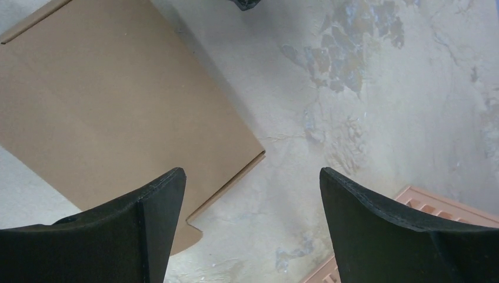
Of the two sideways gaps around the peach perforated file organizer located at (423, 200), is the gap to the left border the larger one?
yes

Would a gripper entering from the right border of the photo reach the peach perforated file organizer located at (423, 200) sooner than one entering from the left border?
yes

